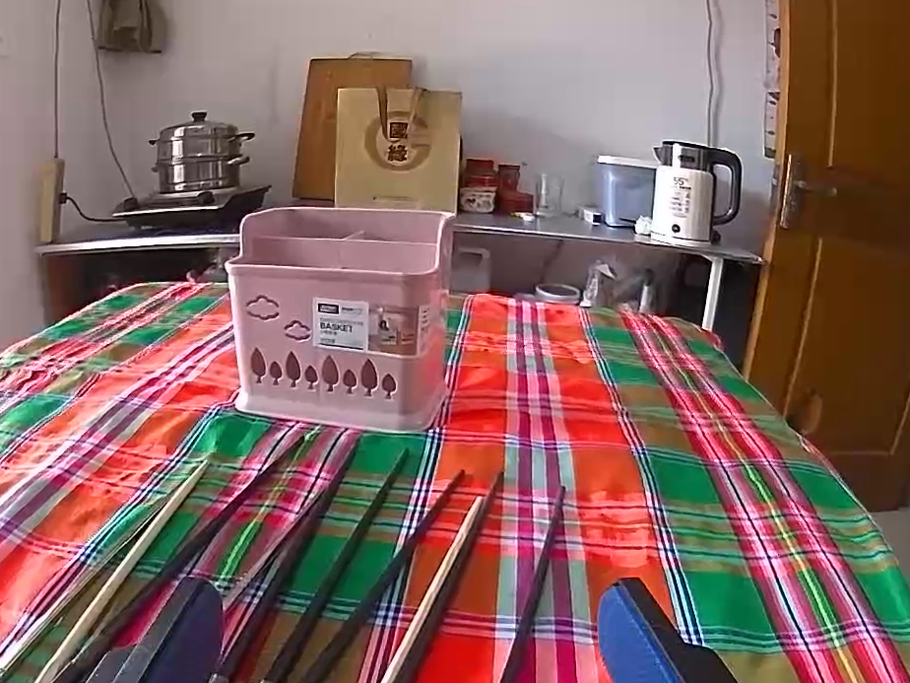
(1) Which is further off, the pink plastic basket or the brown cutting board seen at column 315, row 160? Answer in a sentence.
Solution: From the camera's viewpoint, the farther of the pink plastic basket and the brown cutting board seen at column 315, row 160 is the brown cutting board.
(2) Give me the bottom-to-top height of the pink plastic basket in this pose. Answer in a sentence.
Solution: In this pose, the height of the pink plastic basket is 12.3 cm.
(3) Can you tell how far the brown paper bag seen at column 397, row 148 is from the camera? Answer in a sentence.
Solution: The brown paper bag seen at column 397, row 148 is at a depth of 139.7 cm.
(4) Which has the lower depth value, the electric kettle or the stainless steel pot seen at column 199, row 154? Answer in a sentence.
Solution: Between the electric kettle and the stainless steel pot seen at column 199, row 154, the one closer to the camera is the electric kettle.
